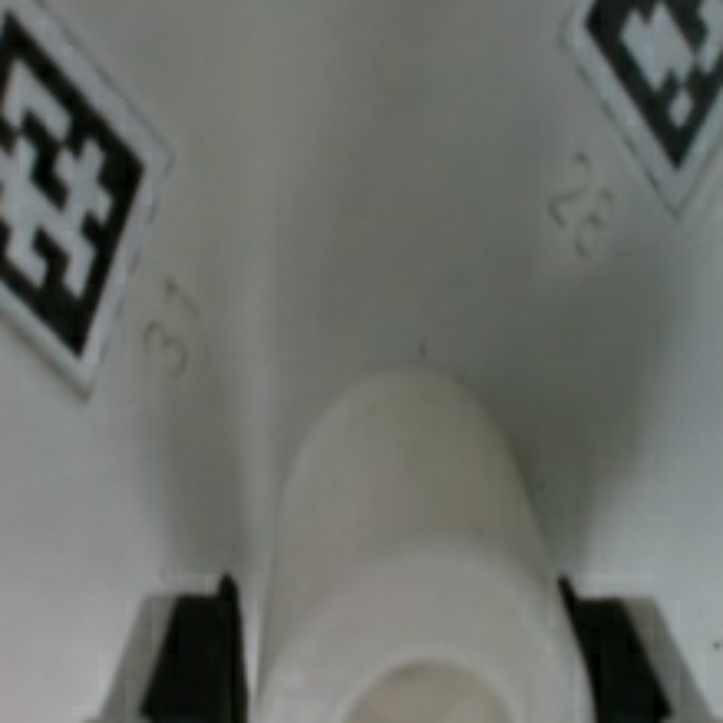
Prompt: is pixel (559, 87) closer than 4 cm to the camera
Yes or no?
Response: no

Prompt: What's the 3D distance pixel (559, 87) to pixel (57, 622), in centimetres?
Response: Somewhere around 9.2 cm.

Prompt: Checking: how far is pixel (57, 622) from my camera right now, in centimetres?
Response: About 8.8 cm from the camera.

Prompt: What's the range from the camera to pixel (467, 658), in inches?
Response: It's 2.4 in away.

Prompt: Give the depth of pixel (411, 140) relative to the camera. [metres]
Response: It's 0.073 m away.

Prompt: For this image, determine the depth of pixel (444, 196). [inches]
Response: About 2.9 in from the camera.

